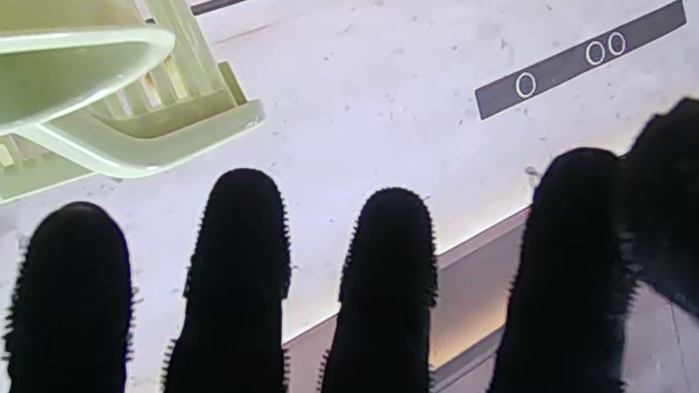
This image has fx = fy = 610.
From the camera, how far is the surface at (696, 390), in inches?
36.0 in
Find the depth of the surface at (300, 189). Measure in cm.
59.4 cm
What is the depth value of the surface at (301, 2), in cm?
58.4 cm
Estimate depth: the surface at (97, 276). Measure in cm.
9.9 cm
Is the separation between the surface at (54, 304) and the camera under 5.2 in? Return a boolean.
true
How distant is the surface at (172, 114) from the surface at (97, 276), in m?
0.180 m
